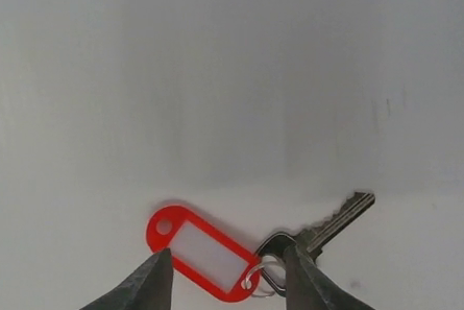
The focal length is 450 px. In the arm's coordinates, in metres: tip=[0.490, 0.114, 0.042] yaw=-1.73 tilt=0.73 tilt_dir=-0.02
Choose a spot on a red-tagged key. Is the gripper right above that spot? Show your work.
Red-tagged key: pixel (211, 259)
Going straight down, the gripper lands at: (237, 242)
Error right in the image ≈ -0.011 m
Error up in the image ≈ -0.008 m
Image right, in the arm's axes = (cos(yaw), sin(yaw)) = (cos(-1.73), sin(-1.73)) = (-0.159, -0.987)
Image up, in the arm's axes = (-sin(yaw), cos(yaw)) = (0.987, -0.159)
Move = error right * image right + error up * image up = -0.011 * (-0.159, -0.987) + (-0.008) * (0.987, -0.159) = (-0.006, 0.012) m
New position = tip + move = (0.490, 0.114) + (-0.006, 0.012) = (0.484, 0.126) m
Distance to move = sqrt((-0.006)^2 + 0.012^2) = 0.013 m
Lined up (within 0.02 m)? 0.013 < 0.02, so yes
